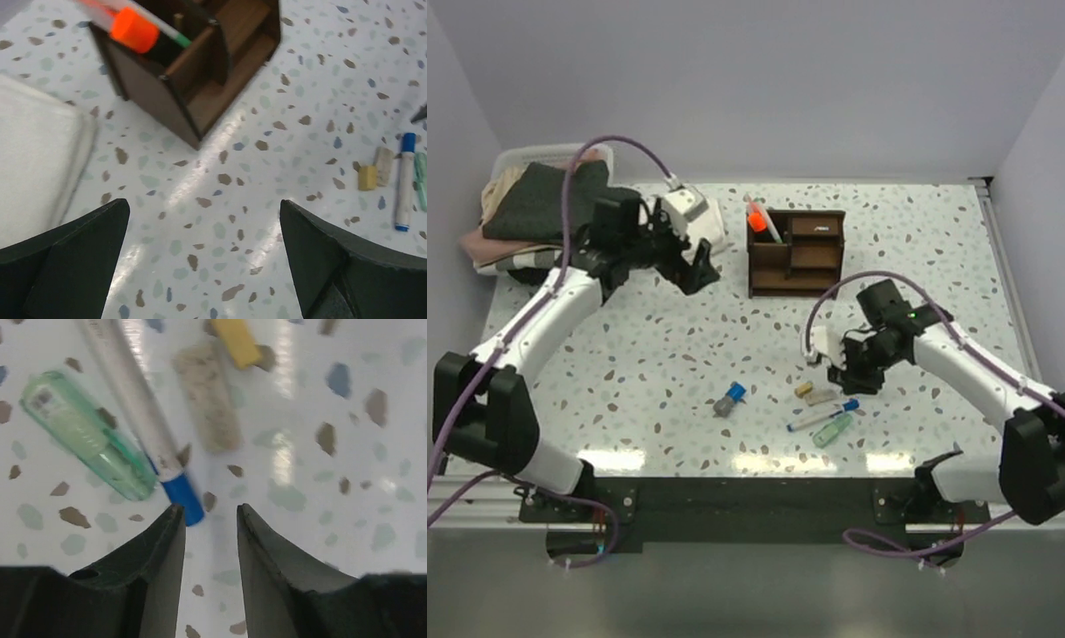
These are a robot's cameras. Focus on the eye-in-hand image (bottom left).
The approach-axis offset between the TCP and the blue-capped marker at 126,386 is 0.061 m.
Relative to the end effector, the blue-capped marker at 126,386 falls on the left.
